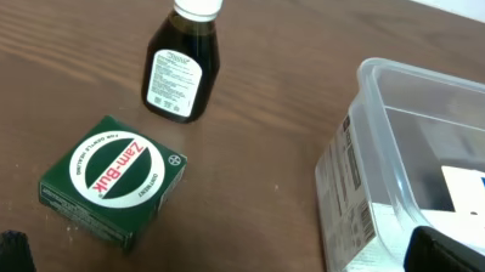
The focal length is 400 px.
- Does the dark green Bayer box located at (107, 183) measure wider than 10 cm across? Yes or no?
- no
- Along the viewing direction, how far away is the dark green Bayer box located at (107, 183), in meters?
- 0.229 m from the camera.
